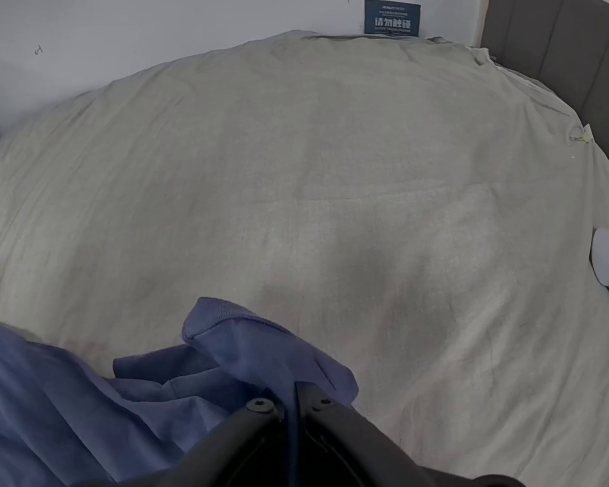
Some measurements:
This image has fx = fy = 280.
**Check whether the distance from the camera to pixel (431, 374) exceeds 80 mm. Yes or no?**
yes

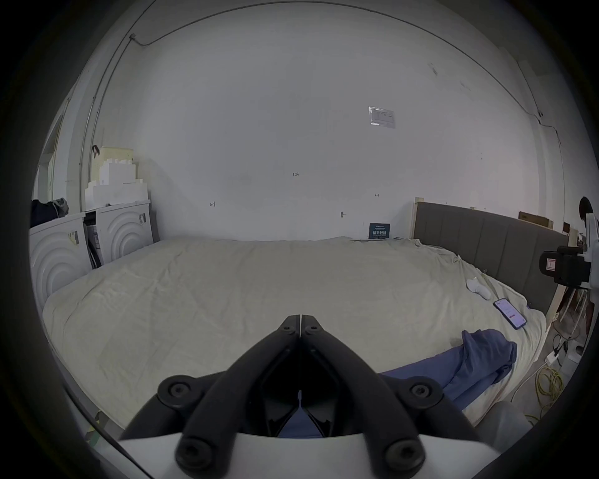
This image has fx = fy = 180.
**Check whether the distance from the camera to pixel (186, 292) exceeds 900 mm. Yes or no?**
no

